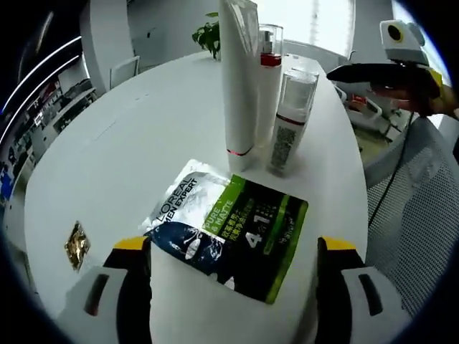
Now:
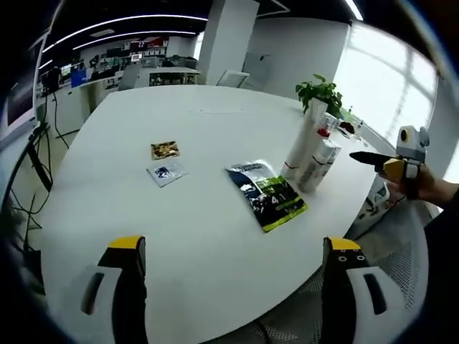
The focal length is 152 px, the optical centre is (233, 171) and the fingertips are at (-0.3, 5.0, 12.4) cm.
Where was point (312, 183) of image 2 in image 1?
[294, 157]
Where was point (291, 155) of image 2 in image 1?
[233, 131]
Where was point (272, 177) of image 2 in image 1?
[224, 188]
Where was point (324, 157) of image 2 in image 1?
[303, 107]
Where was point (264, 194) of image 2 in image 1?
[229, 242]
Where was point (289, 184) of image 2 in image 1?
[256, 183]
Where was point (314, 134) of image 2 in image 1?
[258, 68]
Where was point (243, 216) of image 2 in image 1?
[218, 302]
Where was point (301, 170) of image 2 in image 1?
[263, 145]
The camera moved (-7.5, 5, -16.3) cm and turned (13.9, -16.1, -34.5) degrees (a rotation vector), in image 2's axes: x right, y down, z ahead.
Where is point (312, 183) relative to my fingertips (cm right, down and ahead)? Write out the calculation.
Match in image 1: (294, 157)
Lens distortion: small
Corrected for the turn = (294, 157) rotated by (-13.9, 16.1, 34.5) degrees = (337, 253)
Disparity in y = 253 - 183 = 70 px
Pixels from centre = 253 - 171 = 82 px
Depth = (focal length × move down - pixels from centre × move ahead) / disparity = (152 × 5 - 82 × (-16.3)) / 70 = (760 - (-1336.6)) / 70 = 2096.6 / 70 = 30.0 cm
Right of the camera ≈ 17.4 cm
Down from the camera ≈ 2.5 cm
From the fingertips = (right, down, depth) - fingertips = (17.4, 2.5, 30.0) - (-0.3, 5.0, 12.4) = (17.7, -2.5, 17.6) cm
Between the fingers? no
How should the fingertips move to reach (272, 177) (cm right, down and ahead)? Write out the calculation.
Match in image 1: (224, 188)
Lens distortion: small
Corrected for the turn = (224, 188) rotated by (-13.9, 16.1, 34.5) degrees = (245, 230)
Disparity in y = 230 - 177 = 53 px
Pixels from centre = 230 - 171 = 59 px
Depth = (focal length × move down - pixels from centre × move ahead) / disparity = (152 × 5 - 59 × (-16.3)) / 53 = (760 - (-961.7)) / 53 = 1721.7 / 53 = 32.5 cm
Right of the camera ≈ 8.7 cm
Down from the camera ≈ 1.3 cm
From the fingertips = (right, down, depth) - fingertips = (8.7, 1.3, 32.5) - (-0.3, 5.0, 12.4) = (9.0, -3.7, 20.1) cm
Between the fingers? no
